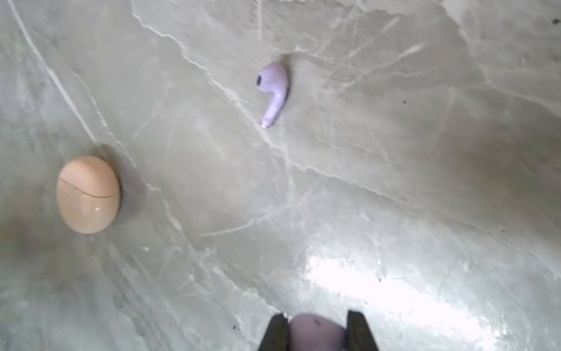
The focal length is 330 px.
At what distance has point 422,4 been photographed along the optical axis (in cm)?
13.7

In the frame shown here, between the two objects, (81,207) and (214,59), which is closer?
(214,59)

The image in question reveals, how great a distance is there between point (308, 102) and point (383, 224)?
68mm

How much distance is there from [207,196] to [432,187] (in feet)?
0.426

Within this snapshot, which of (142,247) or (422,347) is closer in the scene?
(422,347)

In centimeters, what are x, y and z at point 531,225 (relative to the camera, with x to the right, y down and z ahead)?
(10.3, 1.9, 12.9)

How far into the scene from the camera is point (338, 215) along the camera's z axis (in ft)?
0.558

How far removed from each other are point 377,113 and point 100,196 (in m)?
0.185

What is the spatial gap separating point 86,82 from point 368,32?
8.27 inches

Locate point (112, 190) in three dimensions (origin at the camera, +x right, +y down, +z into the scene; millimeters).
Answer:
(-112, 8, 238)

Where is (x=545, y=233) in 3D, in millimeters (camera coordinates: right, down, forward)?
(107, 22, 127)

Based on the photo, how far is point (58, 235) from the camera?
11.48 inches

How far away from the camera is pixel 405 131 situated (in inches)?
5.82

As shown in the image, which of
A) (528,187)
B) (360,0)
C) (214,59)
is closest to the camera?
(528,187)

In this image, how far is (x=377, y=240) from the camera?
162 millimetres

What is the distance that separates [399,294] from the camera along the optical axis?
0.525ft

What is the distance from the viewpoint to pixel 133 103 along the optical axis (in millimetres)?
232

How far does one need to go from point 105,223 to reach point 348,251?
0.170 metres

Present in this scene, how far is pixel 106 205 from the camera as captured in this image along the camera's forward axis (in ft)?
0.772

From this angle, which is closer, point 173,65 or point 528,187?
point 528,187

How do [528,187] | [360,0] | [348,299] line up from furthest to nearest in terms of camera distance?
[348,299] > [360,0] > [528,187]

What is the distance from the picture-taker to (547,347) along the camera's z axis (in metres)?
0.133

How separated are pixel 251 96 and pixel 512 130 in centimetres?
12.8
